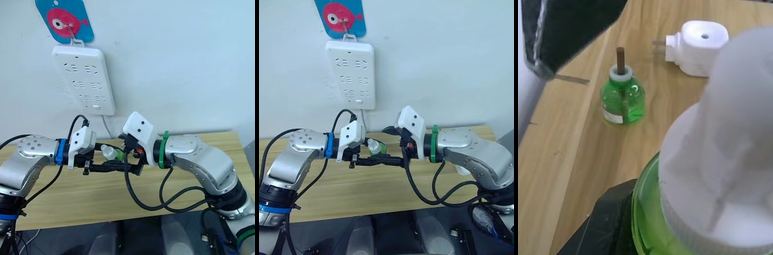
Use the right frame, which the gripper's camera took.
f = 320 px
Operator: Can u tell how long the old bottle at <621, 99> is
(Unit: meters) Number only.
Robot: 0.073
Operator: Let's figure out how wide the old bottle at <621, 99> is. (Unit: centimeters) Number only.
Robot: 3.6
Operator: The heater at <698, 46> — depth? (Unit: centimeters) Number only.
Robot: 34.6
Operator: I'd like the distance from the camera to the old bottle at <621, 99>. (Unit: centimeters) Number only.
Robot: 30.2
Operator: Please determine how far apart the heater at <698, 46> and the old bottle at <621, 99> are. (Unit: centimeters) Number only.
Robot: 10.8
